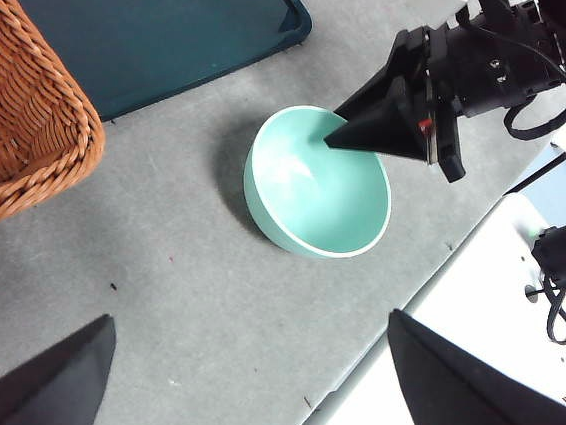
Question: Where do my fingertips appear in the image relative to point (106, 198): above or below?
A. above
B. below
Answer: B. below

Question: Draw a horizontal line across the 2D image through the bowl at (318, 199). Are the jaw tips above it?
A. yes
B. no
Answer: B. no

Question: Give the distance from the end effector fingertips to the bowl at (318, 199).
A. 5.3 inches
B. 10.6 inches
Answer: B. 10.6 inches

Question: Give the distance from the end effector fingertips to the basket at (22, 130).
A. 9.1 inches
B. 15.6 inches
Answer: A. 9.1 inches

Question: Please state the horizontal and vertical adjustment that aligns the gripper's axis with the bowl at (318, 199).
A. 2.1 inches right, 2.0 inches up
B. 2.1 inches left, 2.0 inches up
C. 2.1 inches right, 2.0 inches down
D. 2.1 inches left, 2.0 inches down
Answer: C. 2.1 inches right, 2.0 inches down

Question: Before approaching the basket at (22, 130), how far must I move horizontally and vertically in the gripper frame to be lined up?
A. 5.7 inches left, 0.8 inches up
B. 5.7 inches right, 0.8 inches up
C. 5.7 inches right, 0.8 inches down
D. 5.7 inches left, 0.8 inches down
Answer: A. 5.7 inches left, 0.8 inches up

